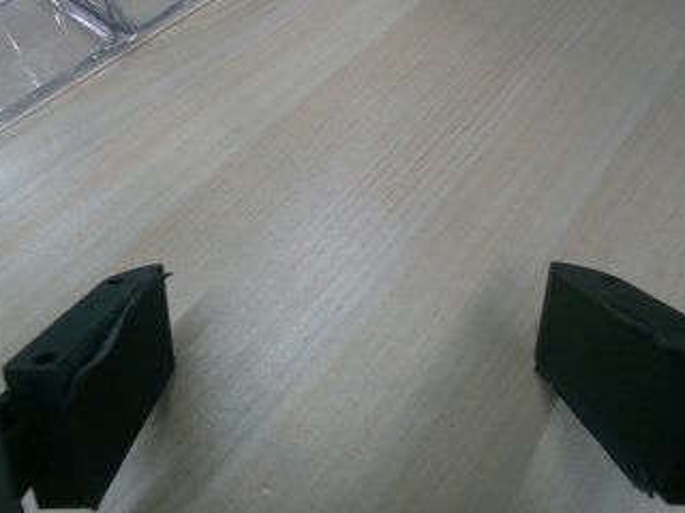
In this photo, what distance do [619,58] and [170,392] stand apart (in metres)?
0.187

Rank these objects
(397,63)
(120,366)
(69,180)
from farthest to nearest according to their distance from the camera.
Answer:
(397,63), (69,180), (120,366)

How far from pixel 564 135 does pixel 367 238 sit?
0.076 m

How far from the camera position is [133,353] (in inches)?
3.01

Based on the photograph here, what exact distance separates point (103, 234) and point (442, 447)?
103mm

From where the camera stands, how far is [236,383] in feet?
0.355

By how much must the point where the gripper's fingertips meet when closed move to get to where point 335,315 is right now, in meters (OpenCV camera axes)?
(-0.006, 0.007, 0.004)

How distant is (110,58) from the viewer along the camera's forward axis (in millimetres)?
159

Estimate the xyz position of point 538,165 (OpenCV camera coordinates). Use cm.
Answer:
(6.0, -2.8, 14.6)

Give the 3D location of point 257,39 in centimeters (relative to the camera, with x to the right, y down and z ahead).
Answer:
(-3.1, -8.0, 16.9)

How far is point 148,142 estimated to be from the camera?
0.142 m

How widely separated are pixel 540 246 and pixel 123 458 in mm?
113

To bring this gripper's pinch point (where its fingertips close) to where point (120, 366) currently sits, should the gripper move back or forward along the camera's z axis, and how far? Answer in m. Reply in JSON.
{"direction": "back", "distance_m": 0.042}

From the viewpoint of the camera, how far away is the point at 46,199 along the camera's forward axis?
0.426 ft

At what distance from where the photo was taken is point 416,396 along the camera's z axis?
0.109m

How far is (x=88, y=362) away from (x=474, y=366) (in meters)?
0.084

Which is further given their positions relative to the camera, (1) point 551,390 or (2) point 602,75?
(2) point 602,75

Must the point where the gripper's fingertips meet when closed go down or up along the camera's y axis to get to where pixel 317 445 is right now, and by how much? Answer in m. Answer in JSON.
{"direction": "down", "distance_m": 0.034}

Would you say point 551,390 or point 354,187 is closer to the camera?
point 551,390

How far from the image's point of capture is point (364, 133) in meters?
0.149

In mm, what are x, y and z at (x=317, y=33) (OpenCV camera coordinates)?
(-9, -83, 172)

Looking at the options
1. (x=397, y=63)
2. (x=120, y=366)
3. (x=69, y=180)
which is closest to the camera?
(x=120, y=366)

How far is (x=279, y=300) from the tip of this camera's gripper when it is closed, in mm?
21

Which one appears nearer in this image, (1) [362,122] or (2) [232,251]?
(2) [232,251]

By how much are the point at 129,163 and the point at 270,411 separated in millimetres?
86

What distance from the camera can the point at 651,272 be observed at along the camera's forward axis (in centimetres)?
12.9

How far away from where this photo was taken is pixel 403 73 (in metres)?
0.164
